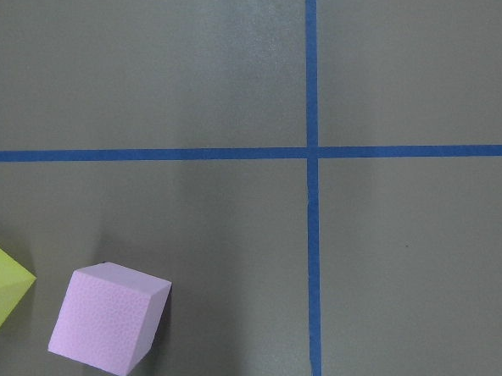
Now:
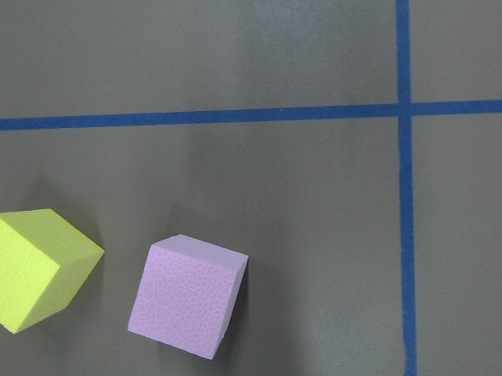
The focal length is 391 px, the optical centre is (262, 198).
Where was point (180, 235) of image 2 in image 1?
[107, 262]
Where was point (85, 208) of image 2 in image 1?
[19, 236]
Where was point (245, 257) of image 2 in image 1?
[168, 283]
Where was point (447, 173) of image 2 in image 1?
[348, 209]
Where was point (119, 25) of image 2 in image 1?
[61, 69]
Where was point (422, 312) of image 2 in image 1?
[327, 334]
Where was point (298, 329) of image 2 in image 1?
[217, 350]
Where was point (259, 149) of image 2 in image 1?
[184, 184]
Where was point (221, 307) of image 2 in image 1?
[136, 328]
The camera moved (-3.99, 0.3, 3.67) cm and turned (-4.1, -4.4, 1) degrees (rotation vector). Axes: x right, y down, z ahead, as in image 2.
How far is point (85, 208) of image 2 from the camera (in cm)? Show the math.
Same point in image 1: (19, 236)
Lens distortion: small
Corrected for the turn = (19, 236) rotated by (4.1, 4.4, -1) degrees = (60, 211)
Parallax in x = 60 - 85 = -25 px
Pixels from centre = 60 - 262 = -202 px
Depth = (focal length * move right - pixels from centre * move ahead) / parallax = (391 * (-3.99) - (-202) * 3.67) / (-25) = (-1560.09 - (-741.34)) / (-25) = -818.75 / (-25) = 32.8 cm
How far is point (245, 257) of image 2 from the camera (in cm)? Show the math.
Same point in image 1: (168, 283)
Lens distortion: small
Corrected for the turn = (168, 283) rotated by (4.1, 4.4, -1) degrees = (201, 254)
Parallax in x = 201 - 245 = -44 px
Pixels from centre = 201 - 262 = -61 px
Depth = (focal length * move right - pixels from centre * move ahead) / parallax = (391 * (-3.99) - (-61) * 3.67) / (-44) = (-1560.09 - (-223.87)) / (-44) = -1336.22 / (-44) = 30.4 cm
